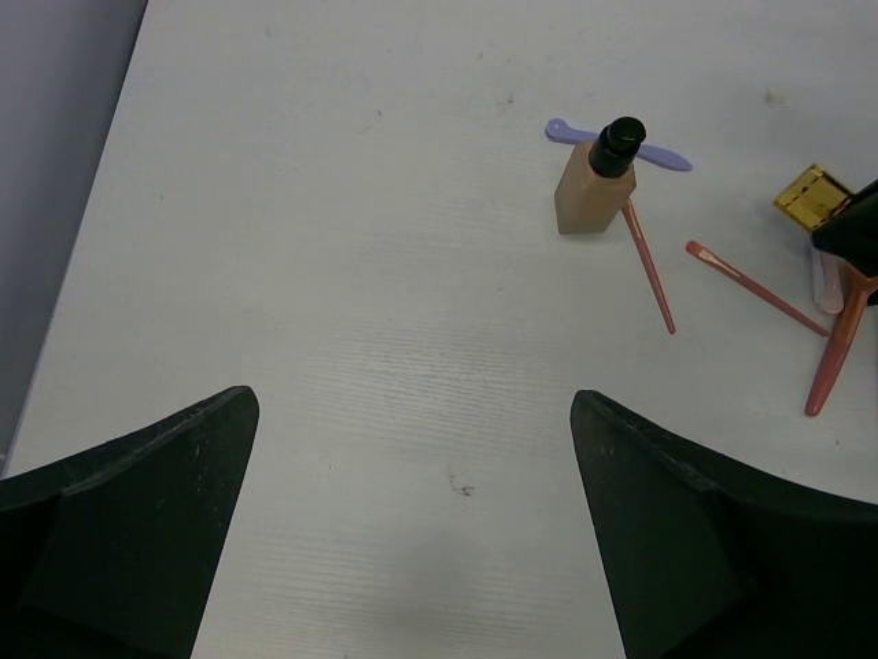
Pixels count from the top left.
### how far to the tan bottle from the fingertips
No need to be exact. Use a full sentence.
From the fingertips, the distance to the tan bottle comes to 20 centimeters.

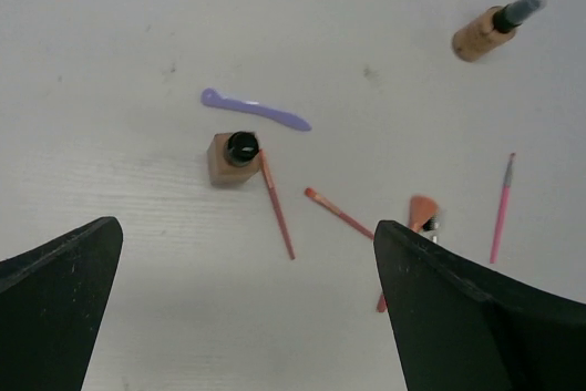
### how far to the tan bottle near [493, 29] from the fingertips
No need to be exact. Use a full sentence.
From the fingertips, the distance to the tan bottle near [493, 29] comes to 38 centimeters.

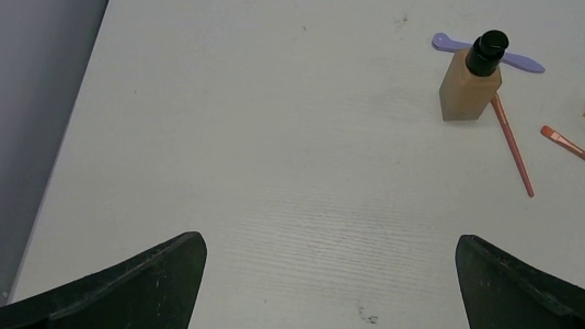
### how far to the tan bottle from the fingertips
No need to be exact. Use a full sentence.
From the fingertips, the distance to the tan bottle comes to 21 centimeters.

